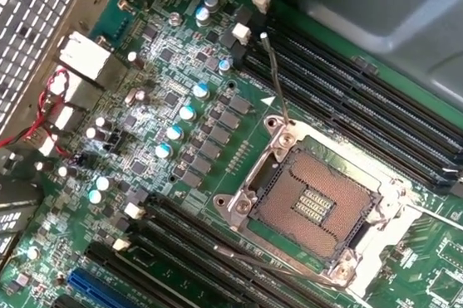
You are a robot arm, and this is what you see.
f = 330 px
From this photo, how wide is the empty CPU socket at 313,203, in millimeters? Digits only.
59
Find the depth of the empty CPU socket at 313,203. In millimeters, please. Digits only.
195
